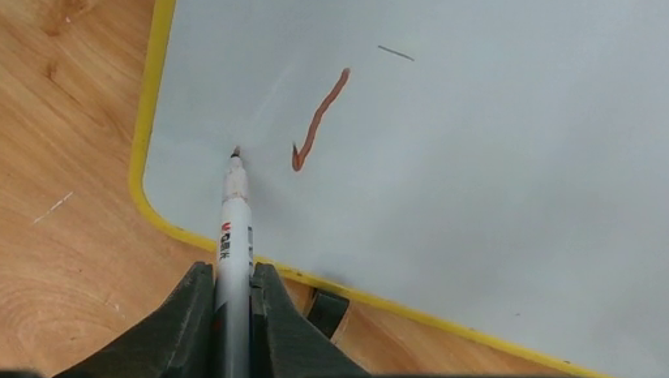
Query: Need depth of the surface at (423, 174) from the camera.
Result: ~19.6 centimetres
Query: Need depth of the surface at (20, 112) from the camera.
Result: ~24.2 centimetres
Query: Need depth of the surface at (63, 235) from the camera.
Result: ~23.7 centimetres
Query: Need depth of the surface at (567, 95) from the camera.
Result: ~17.2 centimetres
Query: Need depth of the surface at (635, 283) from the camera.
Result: ~21.7 centimetres
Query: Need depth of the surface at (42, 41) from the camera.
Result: ~25.1 centimetres
